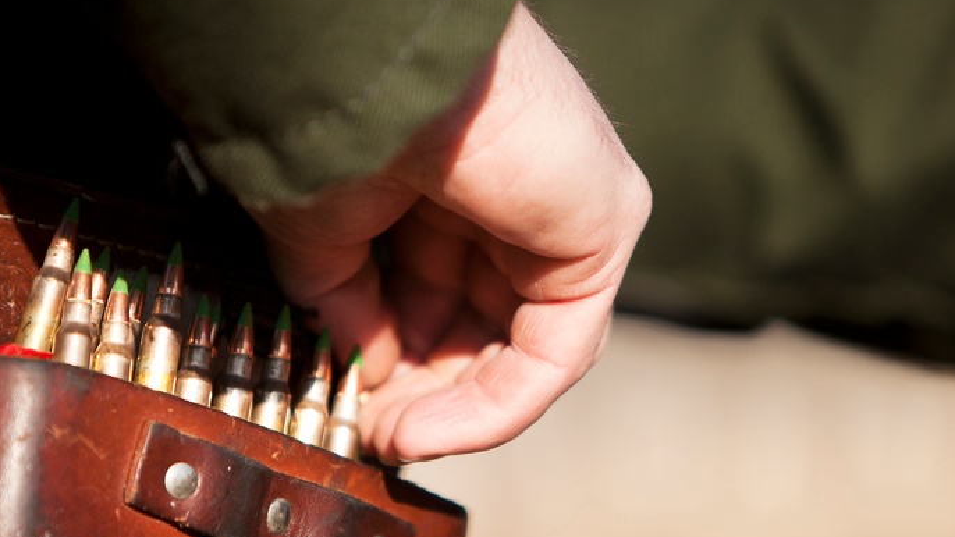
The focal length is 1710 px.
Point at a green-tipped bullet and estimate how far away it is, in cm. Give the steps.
Pixel: (50, 287)
Edges: (32, 349), (77, 199)
Size in the image = sqrt((77 - 32)**2 + (349 - 199)**2) = 157 px
True size ~ 3.9 cm
Depth = focal length * true size / size in the image = 1710 * 3.9 / 157 = 42.5 cm
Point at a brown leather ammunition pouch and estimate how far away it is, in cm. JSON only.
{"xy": [106, 507], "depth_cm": 40.9}
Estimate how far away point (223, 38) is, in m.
0.377
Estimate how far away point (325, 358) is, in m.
0.469
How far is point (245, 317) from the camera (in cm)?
45.6
